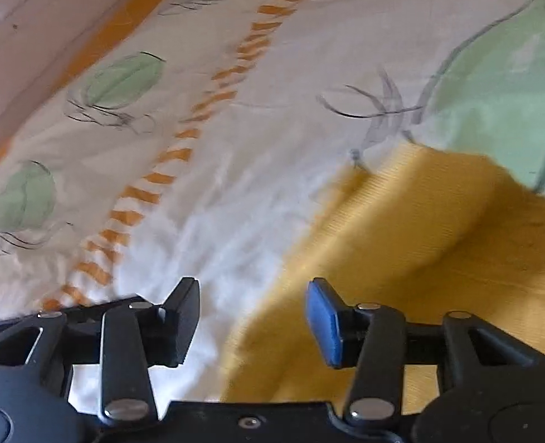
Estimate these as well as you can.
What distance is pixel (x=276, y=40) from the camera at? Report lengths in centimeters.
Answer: Close to 55.5 centimeters.
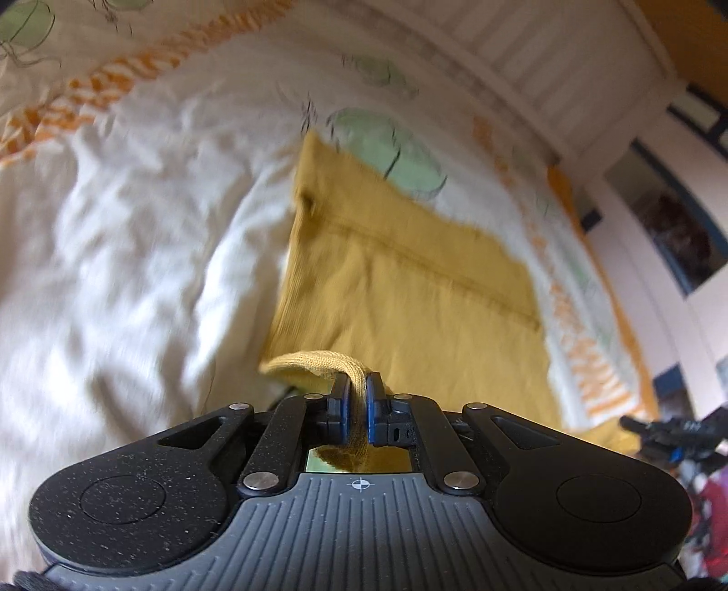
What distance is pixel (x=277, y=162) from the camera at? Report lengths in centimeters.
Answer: Close to 34.6 centimeters.
